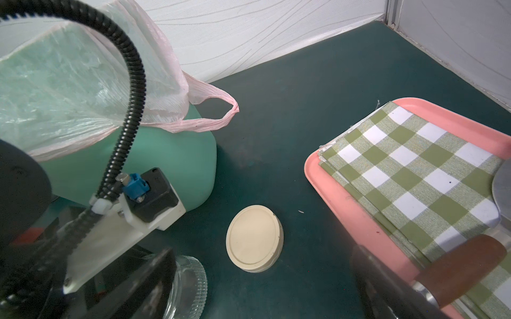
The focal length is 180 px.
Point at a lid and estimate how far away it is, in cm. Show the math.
Pixel: (254, 240)
Endpoints: (229, 225), (280, 251)
Size in the image = √((280 − 229)² + (251 − 225)²) = 57 px
Real size ≈ 8.1 cm
Distance = focal length × real size / size in the image = 180 × 8.1 / 57 = 25.6 cm
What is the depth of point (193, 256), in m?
0.276
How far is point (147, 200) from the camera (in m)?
0.143
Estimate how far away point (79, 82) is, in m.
0.157
